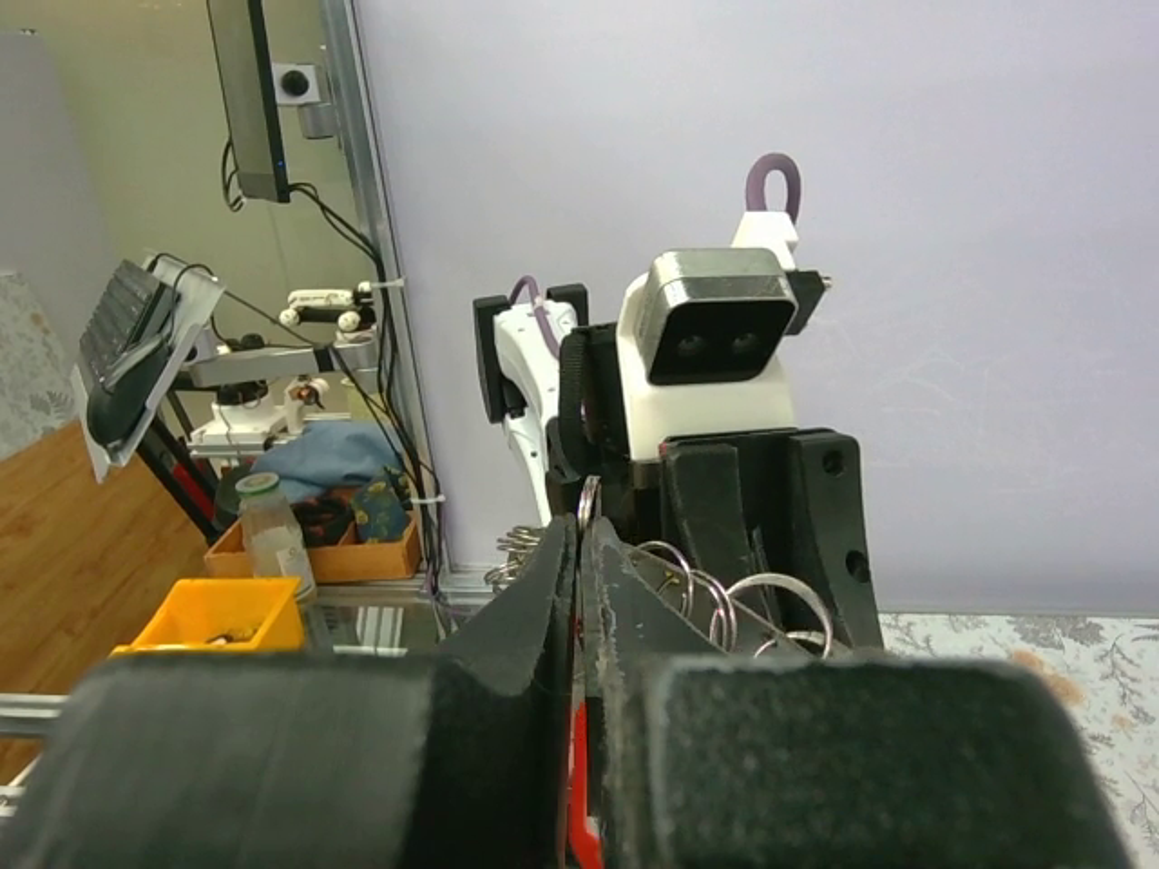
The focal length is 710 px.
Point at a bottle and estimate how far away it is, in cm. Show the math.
Location: (272, 533)
Edge pixels: (245, 548), (301, 533)
Apparent span = sqrt((301 - 245)^2 + (548 - 533)^2) = 58 px
Real span: about 6.4 cm
Distance from the camera = focal length * real span / apparent span = 710 * 6.4 / 58 = 78.3 cm
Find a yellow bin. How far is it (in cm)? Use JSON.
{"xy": [247, 614], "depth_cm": 78.3}
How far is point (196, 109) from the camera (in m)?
2.209
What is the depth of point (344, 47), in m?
0.679
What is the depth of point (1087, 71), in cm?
61.6
